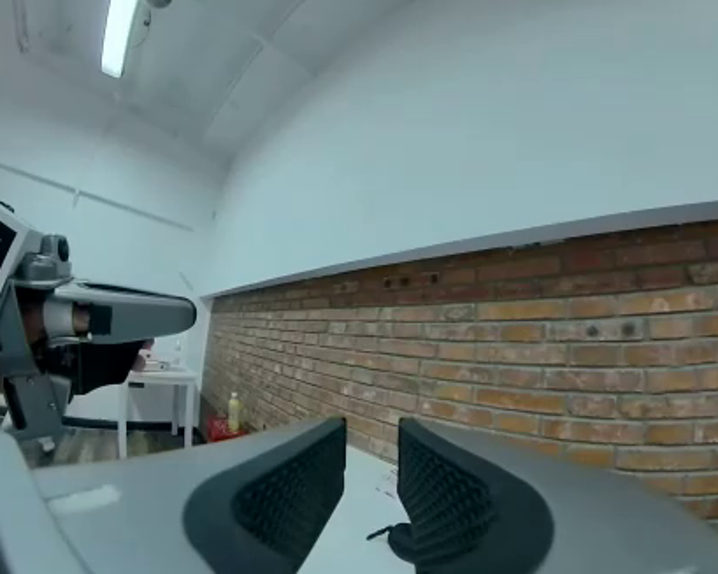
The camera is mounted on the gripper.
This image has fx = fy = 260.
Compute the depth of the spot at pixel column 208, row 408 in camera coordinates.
85.1 in
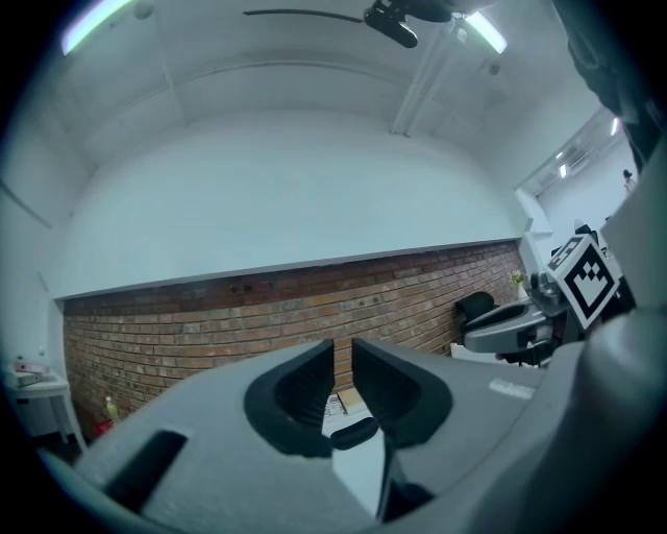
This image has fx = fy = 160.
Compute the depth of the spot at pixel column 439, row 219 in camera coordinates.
39.2 in
